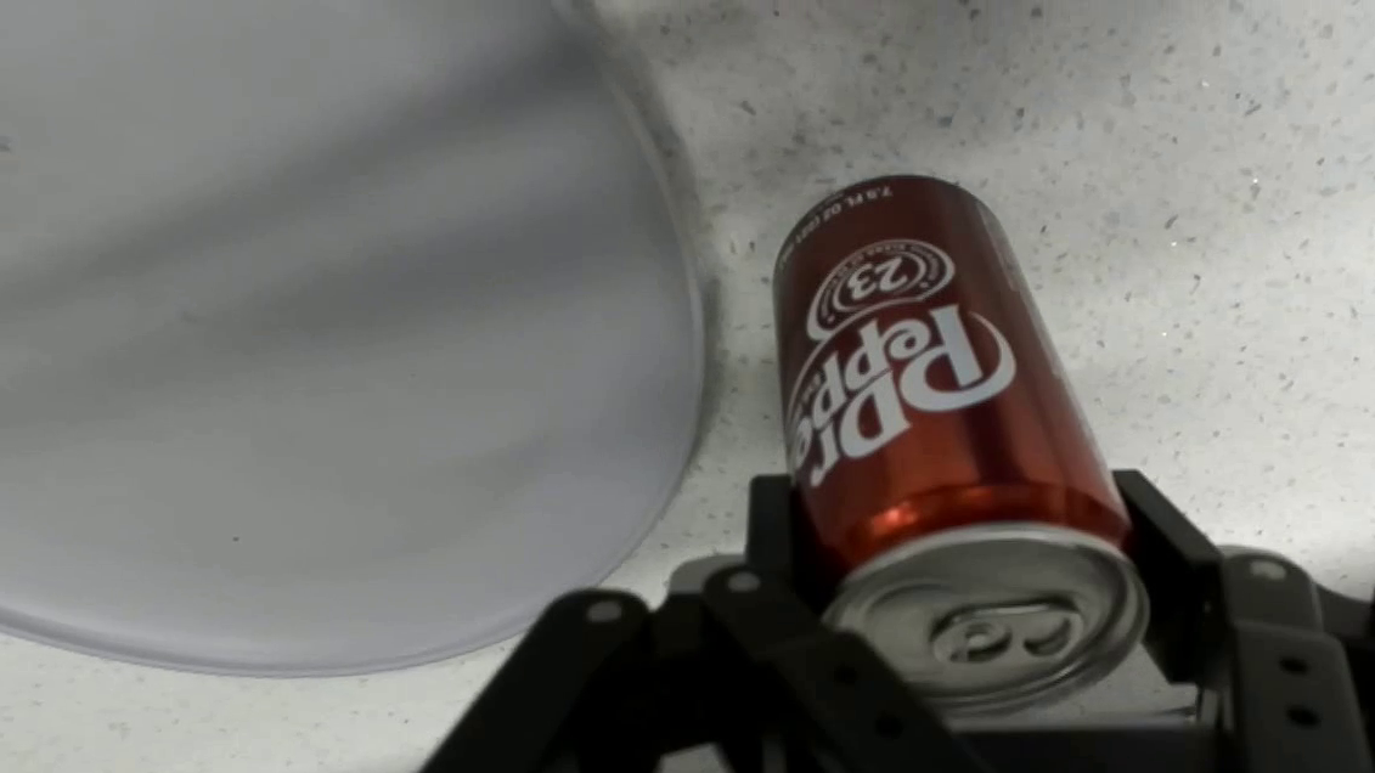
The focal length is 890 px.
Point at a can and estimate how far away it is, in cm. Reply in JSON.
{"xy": [952, 478], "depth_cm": 13.0}
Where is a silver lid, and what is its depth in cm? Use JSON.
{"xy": [1001, 609], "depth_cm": 13.7}
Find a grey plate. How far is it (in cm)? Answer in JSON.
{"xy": [353, 314], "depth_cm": 21.8}
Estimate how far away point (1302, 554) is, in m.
0.305
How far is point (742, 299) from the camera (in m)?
0.226
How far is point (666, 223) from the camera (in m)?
0.201
